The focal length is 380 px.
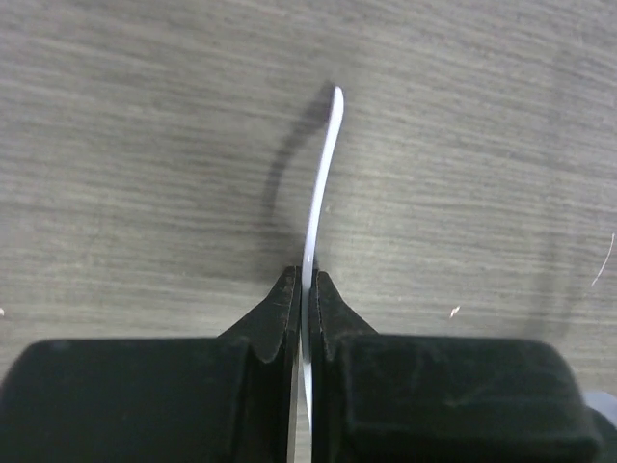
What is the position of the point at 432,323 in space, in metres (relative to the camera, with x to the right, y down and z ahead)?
(0.058, 0.043, 0.177)

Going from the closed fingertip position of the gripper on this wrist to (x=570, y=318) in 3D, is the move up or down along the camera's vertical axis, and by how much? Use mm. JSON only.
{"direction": "down", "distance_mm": 28}

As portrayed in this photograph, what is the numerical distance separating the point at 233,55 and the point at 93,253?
0.266ft

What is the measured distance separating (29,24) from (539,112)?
17.0cm

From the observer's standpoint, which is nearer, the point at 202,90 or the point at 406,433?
the point at 406,433

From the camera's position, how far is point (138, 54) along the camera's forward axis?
10.9cm

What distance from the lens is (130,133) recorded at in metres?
0.12

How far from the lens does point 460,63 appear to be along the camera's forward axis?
0.426ft

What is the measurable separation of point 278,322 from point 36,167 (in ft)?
0.30

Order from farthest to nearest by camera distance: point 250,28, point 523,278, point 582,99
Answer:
point 523,278
point 582,99
point 250,28

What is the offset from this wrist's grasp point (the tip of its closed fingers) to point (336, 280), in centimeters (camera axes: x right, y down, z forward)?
(1.4, 0.2, 0.6)

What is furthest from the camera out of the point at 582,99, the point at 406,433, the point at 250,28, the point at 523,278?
the point at 523,278

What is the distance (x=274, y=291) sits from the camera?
11.5cm

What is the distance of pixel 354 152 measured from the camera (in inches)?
5.31

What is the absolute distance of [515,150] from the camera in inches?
5.87

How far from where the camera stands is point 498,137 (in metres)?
0.14

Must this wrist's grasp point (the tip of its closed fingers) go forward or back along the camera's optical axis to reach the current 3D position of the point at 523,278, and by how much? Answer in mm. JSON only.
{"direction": "forward", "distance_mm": 29}

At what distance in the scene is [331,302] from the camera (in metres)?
0.10

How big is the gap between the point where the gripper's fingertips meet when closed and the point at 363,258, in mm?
26

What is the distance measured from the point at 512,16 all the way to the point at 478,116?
0.03 m

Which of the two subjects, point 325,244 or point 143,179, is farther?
point 325,244

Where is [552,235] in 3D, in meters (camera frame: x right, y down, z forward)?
(0.112, 0.001, 0.171)

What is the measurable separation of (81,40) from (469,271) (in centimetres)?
16.6

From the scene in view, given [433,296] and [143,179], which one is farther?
[433,296]

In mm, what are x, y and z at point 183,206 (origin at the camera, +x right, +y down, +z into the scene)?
(-43, -9, 129)

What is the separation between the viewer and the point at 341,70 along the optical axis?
4.83 inches

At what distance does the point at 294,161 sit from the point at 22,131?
0.270 feet
